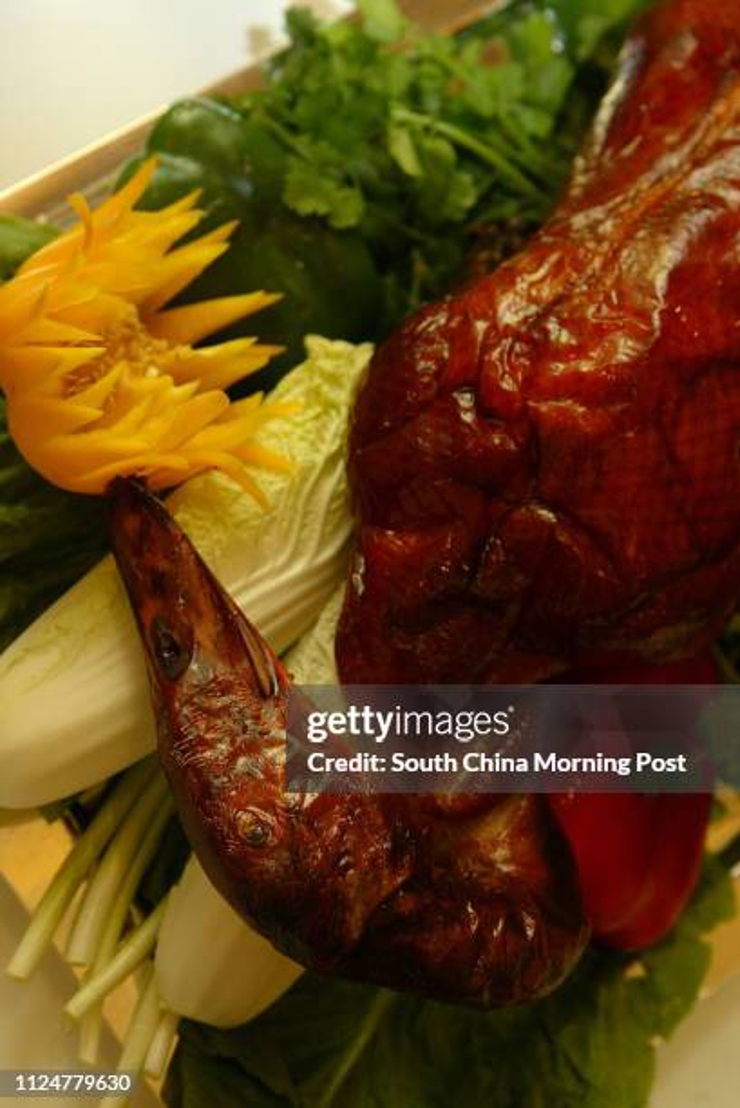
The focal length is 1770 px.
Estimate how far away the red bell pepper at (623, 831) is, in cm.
57.6
